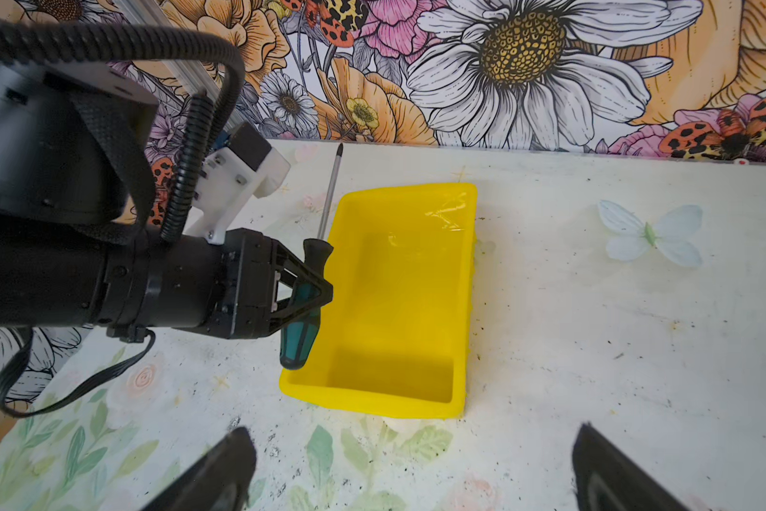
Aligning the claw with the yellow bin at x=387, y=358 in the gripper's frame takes 1 inch left and 7 inches down.
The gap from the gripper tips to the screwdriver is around 8 inches.
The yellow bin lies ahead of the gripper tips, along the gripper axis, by 9 inches.
